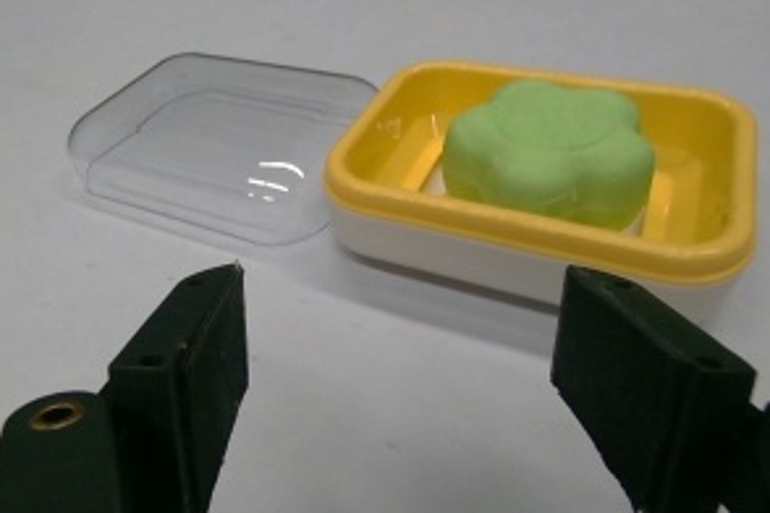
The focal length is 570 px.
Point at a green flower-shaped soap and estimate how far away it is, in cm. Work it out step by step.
Location: (548, 150)
Edge pixels: (449, 127), (652, 168)
Span in pixels = √((652 - 449)² + (168 - 127)²) = 207 px
True span ≈ 6.2 cm
Distance from the camera = focal length · true span / span in pixels = 570 · 6.2 / 207 = 17.1 cm
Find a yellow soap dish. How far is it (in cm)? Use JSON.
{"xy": [716, 129], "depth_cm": 19.5}
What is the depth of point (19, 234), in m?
0.242
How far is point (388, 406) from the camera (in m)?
0.167
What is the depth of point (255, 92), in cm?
30.6
